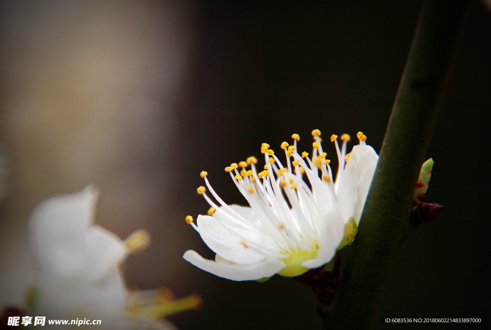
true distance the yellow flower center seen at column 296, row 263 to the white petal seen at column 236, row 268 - 0.7 centimetres.
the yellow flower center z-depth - 7.0 centimetres.
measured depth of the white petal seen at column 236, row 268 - 6.8 centimetres.
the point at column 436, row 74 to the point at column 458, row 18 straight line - 0.6 centimetres.
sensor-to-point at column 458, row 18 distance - 5.8 centimetres.
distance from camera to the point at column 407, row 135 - 6.1 centimetres.
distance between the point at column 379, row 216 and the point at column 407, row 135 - 0.9 centimetres.
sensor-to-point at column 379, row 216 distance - 6.3 centimetres.
